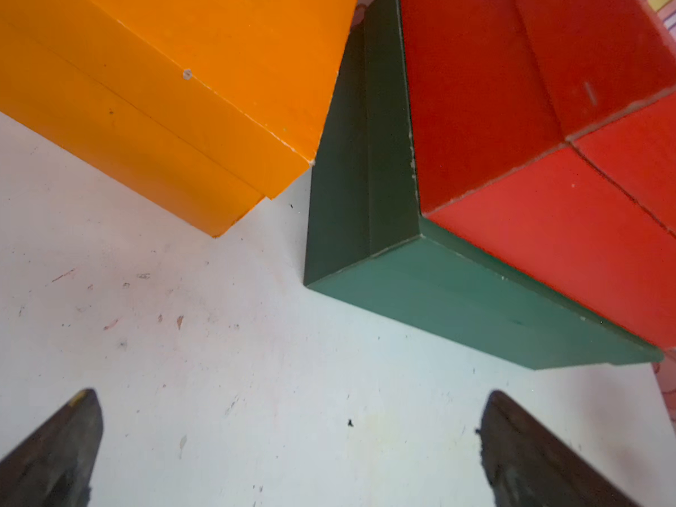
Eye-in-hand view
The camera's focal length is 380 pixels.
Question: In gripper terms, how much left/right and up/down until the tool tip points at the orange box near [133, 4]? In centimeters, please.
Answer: Correction is 7 cm to the left and 8 cm up.

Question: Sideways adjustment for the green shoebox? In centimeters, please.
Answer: Should be 7 cm to the right.

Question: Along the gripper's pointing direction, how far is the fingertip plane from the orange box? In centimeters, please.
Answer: 12 cm along the approach axis.

